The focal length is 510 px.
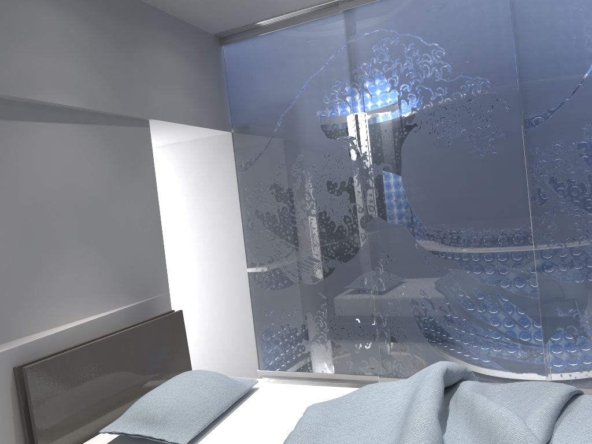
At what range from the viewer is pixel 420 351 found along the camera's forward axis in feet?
11.6

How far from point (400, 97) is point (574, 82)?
1032 mm

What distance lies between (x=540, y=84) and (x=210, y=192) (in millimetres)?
2531

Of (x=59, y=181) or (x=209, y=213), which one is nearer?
(x=59, y=181)

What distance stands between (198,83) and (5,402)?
2.44 meters

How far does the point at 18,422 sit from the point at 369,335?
2306 millimetres

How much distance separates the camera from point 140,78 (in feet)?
10.4

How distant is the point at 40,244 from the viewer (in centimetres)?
247

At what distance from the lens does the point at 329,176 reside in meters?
3.75

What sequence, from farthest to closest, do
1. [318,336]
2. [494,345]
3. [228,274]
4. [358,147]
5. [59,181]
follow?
[228,274], [318,336], [358,147], [494,345], [59,181]

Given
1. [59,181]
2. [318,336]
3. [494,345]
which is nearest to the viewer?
[59,181]

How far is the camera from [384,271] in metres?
3.60

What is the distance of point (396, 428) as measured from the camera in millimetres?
1970

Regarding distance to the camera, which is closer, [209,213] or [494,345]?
[494,345]

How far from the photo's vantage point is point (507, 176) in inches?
126

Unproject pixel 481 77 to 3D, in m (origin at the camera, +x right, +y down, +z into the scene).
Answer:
(1.17, -0.91, 3.23)

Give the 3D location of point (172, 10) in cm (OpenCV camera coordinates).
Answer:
(-83, -142, 344)

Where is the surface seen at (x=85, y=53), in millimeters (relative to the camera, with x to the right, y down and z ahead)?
(-1132, -908, 2763)

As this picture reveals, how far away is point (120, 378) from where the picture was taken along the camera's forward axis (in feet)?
8.36

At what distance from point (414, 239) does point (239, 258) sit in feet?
4.76

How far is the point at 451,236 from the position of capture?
11.1 feet

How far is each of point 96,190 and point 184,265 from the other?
1697 mm

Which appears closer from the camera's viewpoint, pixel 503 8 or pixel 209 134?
pixel 503 8
